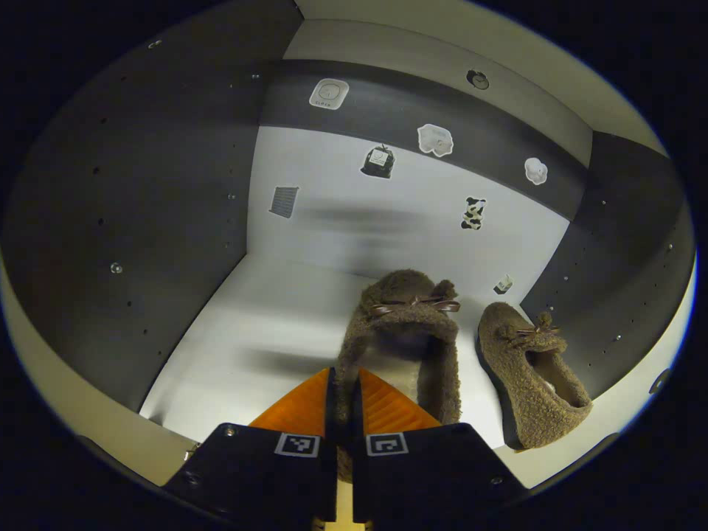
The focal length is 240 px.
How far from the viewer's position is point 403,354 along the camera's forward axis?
0.162m

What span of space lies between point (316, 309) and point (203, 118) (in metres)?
0.246

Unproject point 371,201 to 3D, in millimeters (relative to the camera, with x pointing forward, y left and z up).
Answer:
(280, -22, 89)

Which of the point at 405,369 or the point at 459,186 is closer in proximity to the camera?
the point at 405,369

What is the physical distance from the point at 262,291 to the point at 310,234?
106mm

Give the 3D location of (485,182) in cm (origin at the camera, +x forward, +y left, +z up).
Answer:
(25.7, -17.3, 12.4)

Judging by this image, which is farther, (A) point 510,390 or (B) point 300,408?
(A) point 510,390

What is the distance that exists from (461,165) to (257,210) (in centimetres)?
26.9

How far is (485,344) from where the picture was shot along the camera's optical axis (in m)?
0.232

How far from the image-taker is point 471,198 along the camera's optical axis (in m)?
0.272

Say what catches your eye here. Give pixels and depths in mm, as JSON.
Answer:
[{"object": "pale back panel", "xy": [345, 221], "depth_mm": 296}, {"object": "pale shelf floor", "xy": [256, 331], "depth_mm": 210}]

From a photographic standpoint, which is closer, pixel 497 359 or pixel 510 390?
pixel 510 390

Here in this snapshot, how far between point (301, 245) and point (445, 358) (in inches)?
9.58

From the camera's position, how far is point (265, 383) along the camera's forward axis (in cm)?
16.4

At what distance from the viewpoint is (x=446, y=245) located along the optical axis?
316mm

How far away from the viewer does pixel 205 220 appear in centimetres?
18.2

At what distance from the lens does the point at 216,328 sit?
192 millimetres

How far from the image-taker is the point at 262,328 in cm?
21.5
